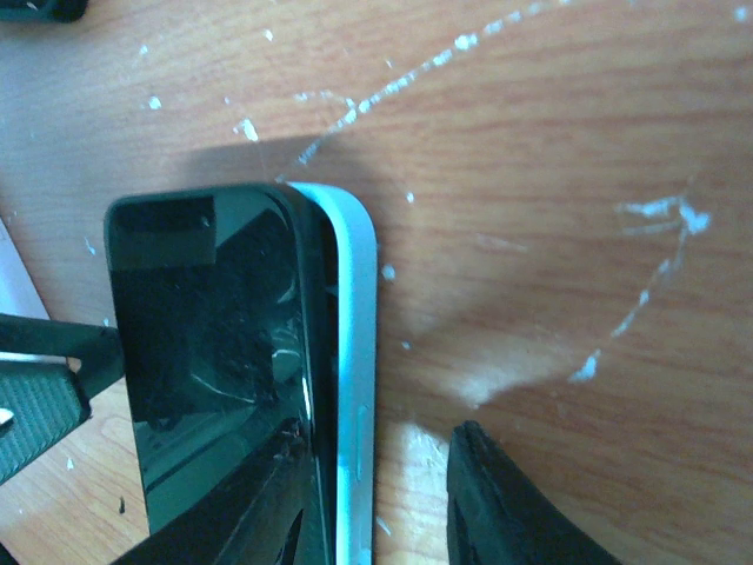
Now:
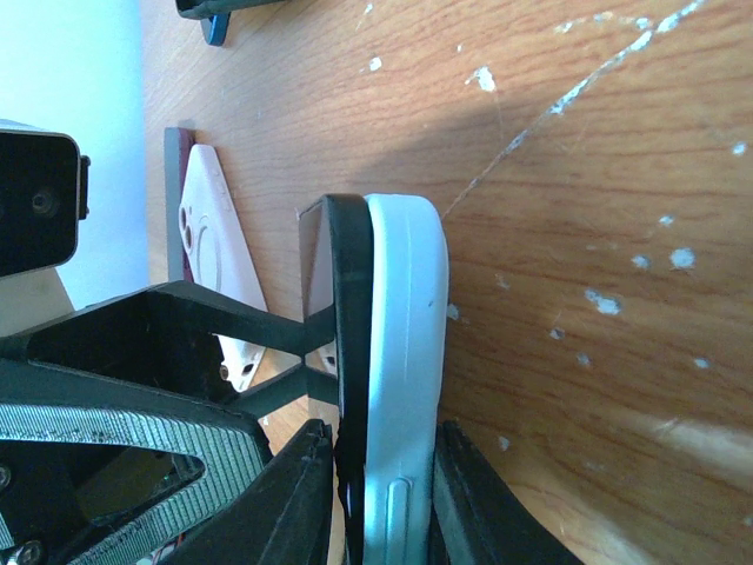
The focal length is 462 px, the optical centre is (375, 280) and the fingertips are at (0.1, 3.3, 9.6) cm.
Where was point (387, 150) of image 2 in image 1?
[172, 183]
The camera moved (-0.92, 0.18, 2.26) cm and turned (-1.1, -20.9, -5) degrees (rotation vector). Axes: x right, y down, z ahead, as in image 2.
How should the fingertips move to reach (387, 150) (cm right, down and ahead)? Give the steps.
In image 1: (172, 183)
Lens distortion: small
Without the rotation = (172, 183) rotated by (1.1, 20.9, 5) degrees = (360, 173)
Parallax in x = 360 - 387 = -27 px
Pixels from centre = 360 - 375 = -15 px
Depth = (focal length · move right - pixels from centre · move ahead) / parallax = (462 · (-0.92) - (-15) · 2.26) / (-27) = (-425.04 - (-33.9)) / (-27) = -391.14 / (-27) = 14.5 cm
Right of the camera = (x - centre x) · depth / focal length = (387 - 375) · 14.5 / 462 = 0.4 cm
Down from the camera = (y - centre y) · depth / focal length = (150 - 280) · 14.5 / 462 = -4.1 cm
From the fingertips = (right, down, depth) - fingertips = (0.4, -4.1, 14.5) - (0.1, 3.3, 9.6) = (0.3, -7.4, 4.9) cm
Between the fingers? no
